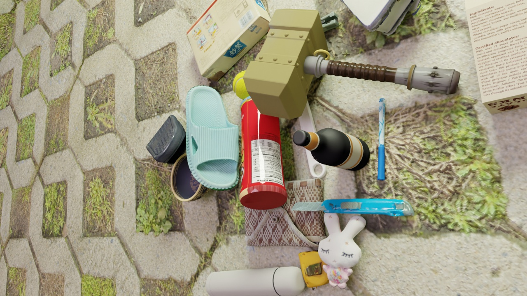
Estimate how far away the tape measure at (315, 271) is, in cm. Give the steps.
Edge pixels: (307, 251), (317, 286)
Real size across the view: about 6.5 cm
Apparent size = sqrt((317 - 307)^2 + (286 - 251)^2) = 36 px
Focal length: about 380 px
Depth = focal length * real size / apparent size = 380 * 6.5 / 36 = 68.6 cm
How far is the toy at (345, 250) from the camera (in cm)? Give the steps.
Edge pixels: (353, 216), (343, 288)
Real size across the view: about 12.3 cm
Apparent size = sqrt((353 - 343)^2 + (288 - 216)^2) = 73 px
Depth = focal length * real size / apparent size = 380 * 12.3 / 73 = 64.0 cm
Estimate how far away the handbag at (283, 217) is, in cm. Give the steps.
Edge pixels: (245, 213), (323, 213)
Real size across the view: about 15.2 cm
Apparent size = 323 - 245 = 78 px
Depth = focal length * real size / apparent size = 380 * 15.2 / 78 = 74.1 cm
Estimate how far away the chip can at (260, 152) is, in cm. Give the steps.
Edge pixels: (250, 97), (250, 208)
Real size across the view: about 21.5 cm
Apparent size = 208 - 97 = 111 px
Depth = focal length * real size / apparent size = 380 * 21.5 / 111 = 73.6 cm
